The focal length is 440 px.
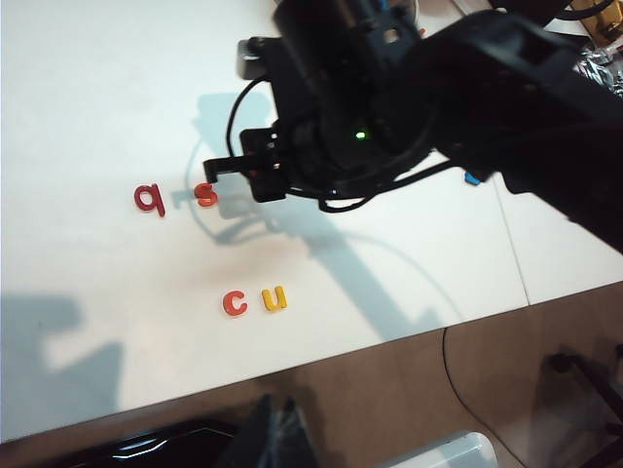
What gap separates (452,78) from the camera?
20.1 centimetres

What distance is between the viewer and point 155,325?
1.308 feet

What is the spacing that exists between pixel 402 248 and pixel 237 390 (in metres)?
0.761

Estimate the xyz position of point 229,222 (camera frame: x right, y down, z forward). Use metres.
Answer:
(-0.093, -0.013, 0.452)

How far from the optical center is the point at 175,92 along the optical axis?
462 millimetres

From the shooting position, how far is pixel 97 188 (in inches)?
15.99

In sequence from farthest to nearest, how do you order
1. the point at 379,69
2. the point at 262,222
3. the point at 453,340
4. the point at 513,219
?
the point at 453,340
the point at 513,219
the point at 262,222
the point at 379,69

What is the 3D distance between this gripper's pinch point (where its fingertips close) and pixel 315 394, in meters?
1.184

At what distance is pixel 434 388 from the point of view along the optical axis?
138.2 centimetres

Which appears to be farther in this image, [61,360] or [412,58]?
[61,360]

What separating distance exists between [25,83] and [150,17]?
14.5 centimetres

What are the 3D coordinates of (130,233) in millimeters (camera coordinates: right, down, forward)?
(-174, -2, 409)

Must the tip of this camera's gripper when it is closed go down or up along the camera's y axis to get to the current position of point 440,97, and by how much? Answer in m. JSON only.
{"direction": "up", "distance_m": 0.102}

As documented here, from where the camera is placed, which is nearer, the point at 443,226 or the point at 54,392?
the point at 54,392

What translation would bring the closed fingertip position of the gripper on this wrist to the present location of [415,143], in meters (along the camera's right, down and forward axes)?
(0.058, -0.085, 0.133)

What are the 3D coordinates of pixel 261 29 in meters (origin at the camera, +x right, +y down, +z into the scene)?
(-0.070, -0.244, 0.528)

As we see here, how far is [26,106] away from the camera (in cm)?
39.7

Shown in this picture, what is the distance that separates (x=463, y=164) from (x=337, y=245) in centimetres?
29.0

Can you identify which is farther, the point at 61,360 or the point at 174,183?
the point at 174,183

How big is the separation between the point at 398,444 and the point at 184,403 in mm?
627

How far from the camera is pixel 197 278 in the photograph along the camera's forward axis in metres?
0.425

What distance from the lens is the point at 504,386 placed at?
150.9 centimetres

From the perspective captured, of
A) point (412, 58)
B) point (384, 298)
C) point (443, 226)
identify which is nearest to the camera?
point (412, 58)

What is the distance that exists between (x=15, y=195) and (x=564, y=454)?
181.5 centimetres

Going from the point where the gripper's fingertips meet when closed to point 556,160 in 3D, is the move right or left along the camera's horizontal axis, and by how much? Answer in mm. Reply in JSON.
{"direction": "right", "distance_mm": 110}

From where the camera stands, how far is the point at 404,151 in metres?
0.237

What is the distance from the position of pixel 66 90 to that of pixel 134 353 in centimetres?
25.2
